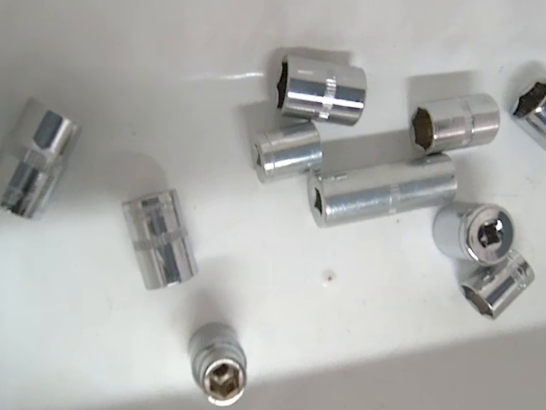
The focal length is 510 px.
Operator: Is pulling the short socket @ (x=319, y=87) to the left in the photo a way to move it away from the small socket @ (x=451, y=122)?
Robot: Yes.
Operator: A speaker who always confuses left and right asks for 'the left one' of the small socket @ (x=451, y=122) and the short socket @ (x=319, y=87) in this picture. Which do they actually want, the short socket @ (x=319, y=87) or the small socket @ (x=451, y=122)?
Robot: The small socket.
